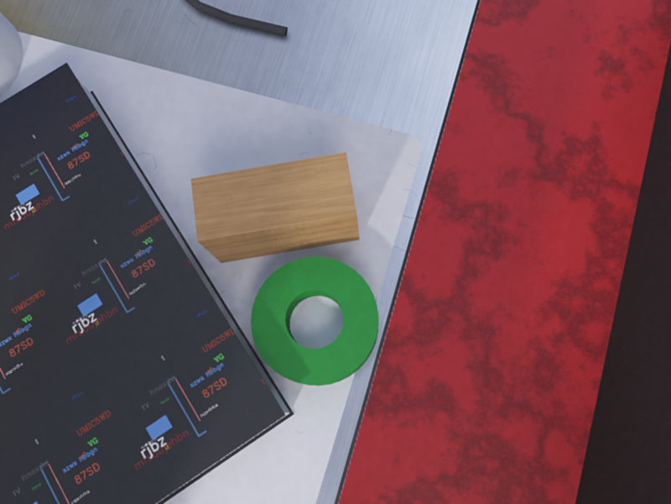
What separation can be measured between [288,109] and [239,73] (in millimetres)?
42

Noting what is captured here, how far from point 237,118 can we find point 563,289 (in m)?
0.795

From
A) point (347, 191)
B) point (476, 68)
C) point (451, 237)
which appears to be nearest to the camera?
point (347, 191)

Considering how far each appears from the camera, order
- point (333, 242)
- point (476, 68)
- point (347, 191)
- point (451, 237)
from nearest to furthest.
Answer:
point (347, 191), point (333, 242), point (451, 237), point (476, 68)

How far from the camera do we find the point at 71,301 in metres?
0.342

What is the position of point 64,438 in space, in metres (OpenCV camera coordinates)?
(-0.139, 0.095, 0.325)

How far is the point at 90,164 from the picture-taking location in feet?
1.182

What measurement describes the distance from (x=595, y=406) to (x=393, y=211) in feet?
2.540

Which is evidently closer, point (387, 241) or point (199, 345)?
point (199, 345)

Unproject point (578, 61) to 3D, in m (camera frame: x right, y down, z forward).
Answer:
(0.436, -0.341, 1.142)

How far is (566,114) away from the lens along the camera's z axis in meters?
1.120

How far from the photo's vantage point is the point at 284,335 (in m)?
0.347

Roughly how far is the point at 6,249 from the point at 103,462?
12.9cm

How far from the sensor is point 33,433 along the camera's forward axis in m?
0.327

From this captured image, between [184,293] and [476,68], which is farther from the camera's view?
[476,68]

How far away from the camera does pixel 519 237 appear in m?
1.074

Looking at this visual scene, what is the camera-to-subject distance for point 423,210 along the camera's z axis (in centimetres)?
109.6

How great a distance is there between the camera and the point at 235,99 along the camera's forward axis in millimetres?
403

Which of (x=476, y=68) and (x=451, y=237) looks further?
(x=476, y=68)

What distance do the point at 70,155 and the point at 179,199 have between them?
0.066m

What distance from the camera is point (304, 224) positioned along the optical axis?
0.330 meters

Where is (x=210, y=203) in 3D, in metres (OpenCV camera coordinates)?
(-0.065, -0.025, 0.333)

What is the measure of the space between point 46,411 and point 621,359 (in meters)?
0.844
